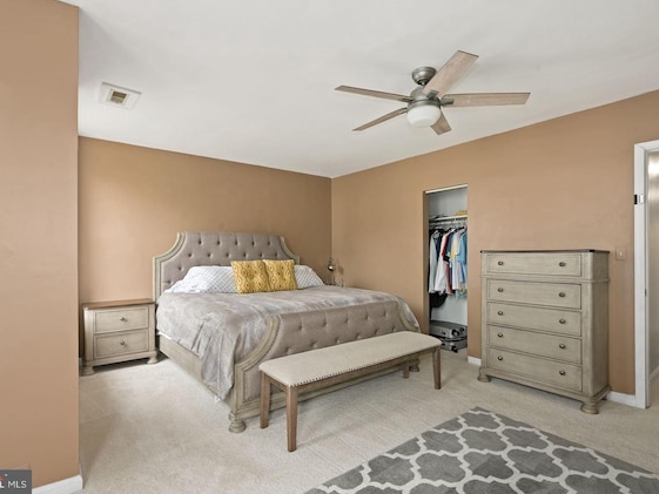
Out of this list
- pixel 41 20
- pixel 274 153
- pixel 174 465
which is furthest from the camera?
pixel 274 153

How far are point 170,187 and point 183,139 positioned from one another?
727 mm

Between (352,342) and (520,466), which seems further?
(352,342)

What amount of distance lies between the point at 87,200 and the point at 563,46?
4494 millimetres

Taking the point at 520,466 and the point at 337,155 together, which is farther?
the point at 337,155

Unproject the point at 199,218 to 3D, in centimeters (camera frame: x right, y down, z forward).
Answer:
(-170, -37, 471)

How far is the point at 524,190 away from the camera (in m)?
3.68

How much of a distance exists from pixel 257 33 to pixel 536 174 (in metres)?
2.91

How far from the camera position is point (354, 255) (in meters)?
5.70

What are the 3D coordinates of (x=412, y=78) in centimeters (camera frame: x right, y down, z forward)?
(59, -121, 259)

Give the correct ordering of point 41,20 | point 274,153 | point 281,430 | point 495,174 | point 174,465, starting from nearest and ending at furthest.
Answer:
point 41,20, point 174,465, point 281,430, point 495,174, point 274,153

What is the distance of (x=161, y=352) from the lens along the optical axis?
4212mm

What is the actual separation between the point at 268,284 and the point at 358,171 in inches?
93.4

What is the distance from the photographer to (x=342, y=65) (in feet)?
8.06

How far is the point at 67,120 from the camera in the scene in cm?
185

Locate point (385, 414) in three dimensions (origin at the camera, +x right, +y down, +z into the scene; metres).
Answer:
(0.43, 1.28, 2.78)

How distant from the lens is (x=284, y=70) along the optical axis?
2534 millimetres

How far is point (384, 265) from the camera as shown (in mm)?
5215

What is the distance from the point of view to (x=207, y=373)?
8.94 ft

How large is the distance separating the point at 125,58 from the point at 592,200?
12.6ft

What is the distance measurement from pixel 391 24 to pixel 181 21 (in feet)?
3.81

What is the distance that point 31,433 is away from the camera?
1746mm
